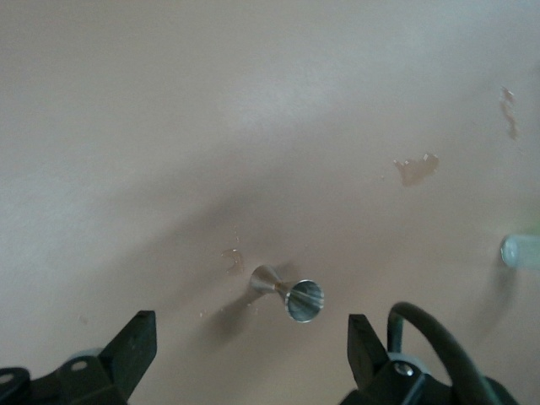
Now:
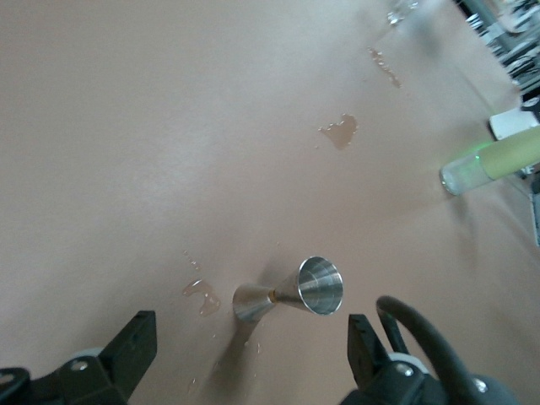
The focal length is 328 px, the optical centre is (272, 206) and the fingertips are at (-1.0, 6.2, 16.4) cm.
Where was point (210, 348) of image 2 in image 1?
[223, 297]
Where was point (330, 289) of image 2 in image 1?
[311, 307]
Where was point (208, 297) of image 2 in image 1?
[237, 263]
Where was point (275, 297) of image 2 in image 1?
[277, 288]
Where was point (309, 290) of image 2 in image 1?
[298, 298]
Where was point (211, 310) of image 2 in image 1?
[235, 273]
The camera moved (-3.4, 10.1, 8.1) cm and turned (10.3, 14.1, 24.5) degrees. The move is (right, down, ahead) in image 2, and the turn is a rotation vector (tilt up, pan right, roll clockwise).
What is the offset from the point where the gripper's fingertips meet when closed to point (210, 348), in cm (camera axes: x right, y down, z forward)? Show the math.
In image 1: (223, 297)
Lens distortion: small
Corrected for the turn = (223, 297) rotated by (-10.3, -14.1, -24.5) degrees = (194, 403)
Shift in y = 403 − 348 = 55 px
Pixels from centre = 403 − 206 = 197 px
Depth = (focal length × move down − pixels from centre × move ahead) / shift = (328 × 10.1 − 197 × 8.1) / 55 = (3312.8 − 1595.7) / 55 = 1717.1 / 55 = 31.2 cm
Right of the camera = (x − centre x) × depth / focal length = (210 − 272) × 31.2 / 328 = -5.9 cm
Down from the camera = (y − centre y) × depth / focal length = (348 − 206) × 31.2 / 328 = 13.5 cm
From the fingertips = (right, down, depth) − fingertips = (-5.9, 13.5, 31.2) − (-1.0, 6.2, 16.4) = (-4.9, 7.3, 14.8) cm
Is that point where the fingertips would close? no
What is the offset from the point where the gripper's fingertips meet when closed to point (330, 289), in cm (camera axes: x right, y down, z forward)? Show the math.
In image 1: (311, 307)
Lens distortion: small
Corrected for the turn = (311, 307) rotated by (-10.3, -14.1, -24.5) degrees = (286, 362)
Shift in y = 362 − 289 = 73 px
Pixels from centre = 362 − 206 = 156 px
Depth = (focal length × move down − pixels from centre × move ahead) / shift = (328 × 10.1 − 156 × 8.1) / 73 = (3312.8 − 1263.6) / 73 = 2049.2 / 73 = 28.1 cm
Right of the camera = (x − centre x) × depth / focal length = (330 − 272) × 28.1 / 328 = 5.0 cm
Down from the camera = (y − centre y) × depth / focal length = (289 − 206) × 28.1 / 328 = 7.1 cm
From the fingertips = (right, down, depth) − fingertips = (5.0, 7.1, 28.1) − (-1.0, 6.2, 16.4) = (6.0, 0.9, 11.7) cm
Is that point where the fingertips would close? no
